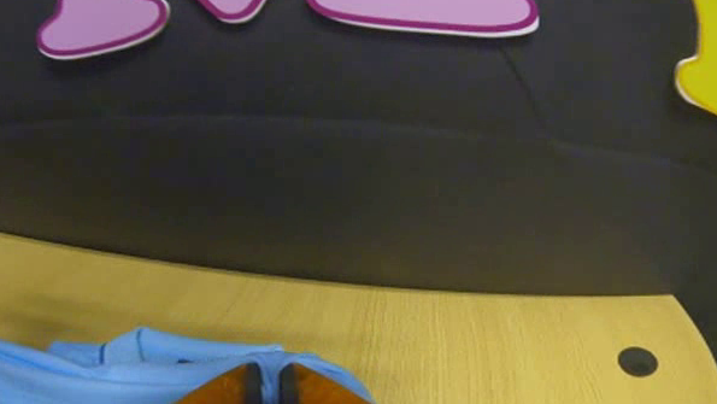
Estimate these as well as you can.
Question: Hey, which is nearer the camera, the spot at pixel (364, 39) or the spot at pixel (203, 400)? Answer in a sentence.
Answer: When the spot at pixel (364, 39) and the spot at pixel (203, 400) are compared by distance to the camera, the closer is the spot at pixel (203, 400).

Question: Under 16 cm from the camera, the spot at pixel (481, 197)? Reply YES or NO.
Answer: NO.

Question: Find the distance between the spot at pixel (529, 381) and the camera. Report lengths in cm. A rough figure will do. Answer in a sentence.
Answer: The spot at pixel (529, 381) has a depth from the camera of 30 cm.

